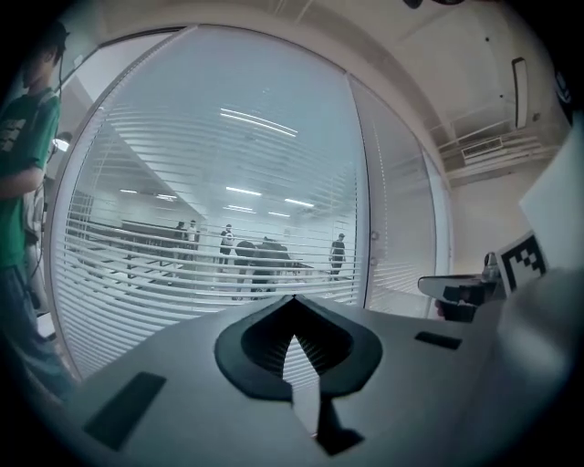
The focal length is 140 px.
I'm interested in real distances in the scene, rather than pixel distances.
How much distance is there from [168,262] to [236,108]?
1.478ft

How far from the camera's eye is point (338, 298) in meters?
0.415

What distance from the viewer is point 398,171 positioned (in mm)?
648

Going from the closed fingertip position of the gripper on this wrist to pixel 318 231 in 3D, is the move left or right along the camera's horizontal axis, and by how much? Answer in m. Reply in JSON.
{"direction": "right", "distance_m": 0.071}

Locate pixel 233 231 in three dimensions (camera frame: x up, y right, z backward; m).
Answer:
(-0.001, -0.135, -0.302)

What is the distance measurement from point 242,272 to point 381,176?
70.4 cm

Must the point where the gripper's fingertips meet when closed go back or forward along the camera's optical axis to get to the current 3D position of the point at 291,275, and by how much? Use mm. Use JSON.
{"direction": "forward", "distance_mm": 249}

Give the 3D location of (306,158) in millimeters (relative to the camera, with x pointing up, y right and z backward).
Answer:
(225, 44, -397)

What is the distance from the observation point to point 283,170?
0.363 meters

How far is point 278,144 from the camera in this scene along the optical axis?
36.1 cm

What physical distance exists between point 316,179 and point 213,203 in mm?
297

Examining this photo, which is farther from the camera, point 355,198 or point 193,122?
point 355,198

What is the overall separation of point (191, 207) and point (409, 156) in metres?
1.281

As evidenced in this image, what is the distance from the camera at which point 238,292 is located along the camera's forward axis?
0.965 feet

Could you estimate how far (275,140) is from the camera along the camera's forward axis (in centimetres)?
35.6

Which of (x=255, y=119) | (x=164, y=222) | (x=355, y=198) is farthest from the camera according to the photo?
(x=355, y=198)

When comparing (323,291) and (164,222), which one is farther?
(323,291)

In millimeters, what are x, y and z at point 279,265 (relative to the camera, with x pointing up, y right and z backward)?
(-91, -31, -345)

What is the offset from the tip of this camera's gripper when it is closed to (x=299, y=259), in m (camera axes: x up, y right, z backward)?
(-0.026, 0.013, -0.260)

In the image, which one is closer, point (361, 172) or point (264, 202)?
point (264, 202)

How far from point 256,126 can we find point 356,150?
40.9 cm

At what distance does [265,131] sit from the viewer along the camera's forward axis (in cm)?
34.6

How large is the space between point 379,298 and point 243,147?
2.456 ft

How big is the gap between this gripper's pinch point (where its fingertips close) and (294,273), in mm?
260

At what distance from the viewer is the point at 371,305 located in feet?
1.585

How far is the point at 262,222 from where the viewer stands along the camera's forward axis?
1.091 ft

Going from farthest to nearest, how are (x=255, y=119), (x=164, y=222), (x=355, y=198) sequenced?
(x=355, y=198)
(x=255, y=119)
(x=164, y=222)
